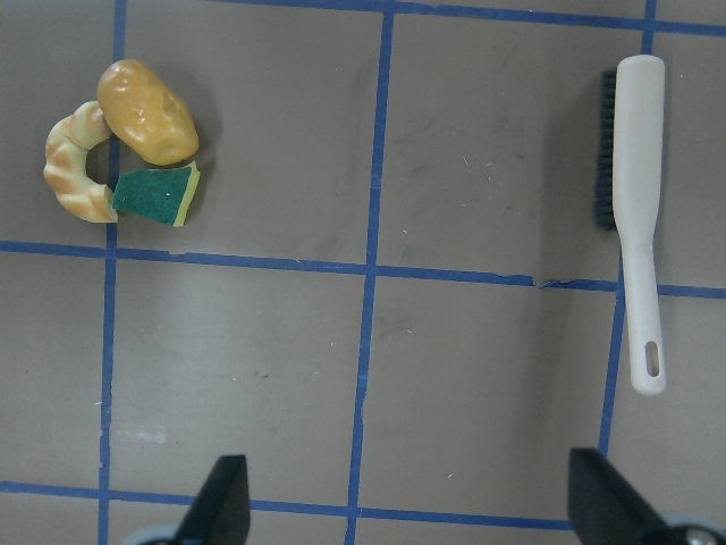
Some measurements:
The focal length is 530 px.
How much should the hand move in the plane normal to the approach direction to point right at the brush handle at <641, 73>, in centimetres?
It's 20.7 cm right and 19.1 cm up in the gripper's frame.

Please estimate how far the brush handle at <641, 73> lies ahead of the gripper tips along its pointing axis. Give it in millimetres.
Around 285 mm to go.

